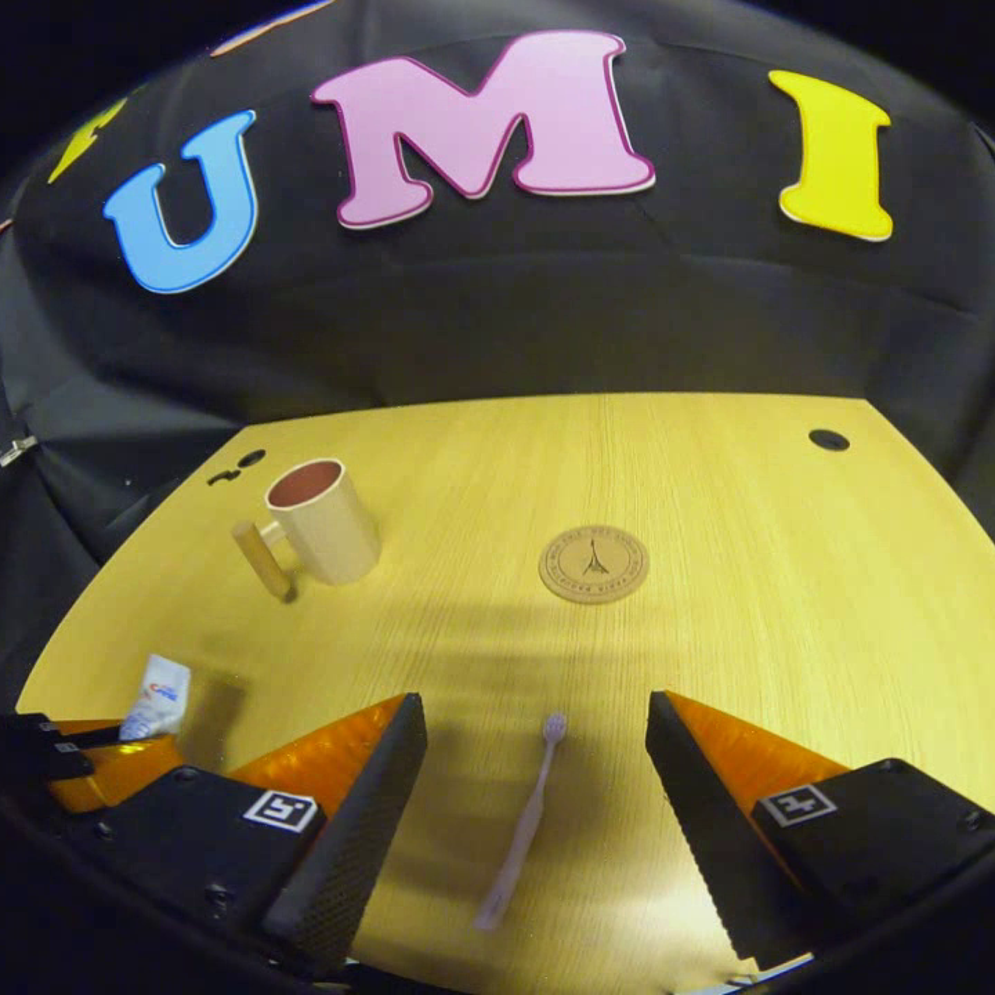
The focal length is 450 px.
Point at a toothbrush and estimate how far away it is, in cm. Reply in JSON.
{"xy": [523, 831], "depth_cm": 18.7}
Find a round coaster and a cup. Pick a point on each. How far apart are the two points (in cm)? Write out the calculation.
Round coaster: pixel (597, 557), depth ≈ 35.1 cm
Cup: pixel (326, 527), depth ≈ 33.1 cm
Offset across the image ≈ 21.7 cm
Depth offset = 35.1 − 33.1 = 2.0 cm
Distance = √(offset across the image² + depth offset²) = √(21.7² + 2.0²) = 21.8 cm
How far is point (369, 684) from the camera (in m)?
0.281
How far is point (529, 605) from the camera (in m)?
0.324
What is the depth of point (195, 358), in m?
0.543
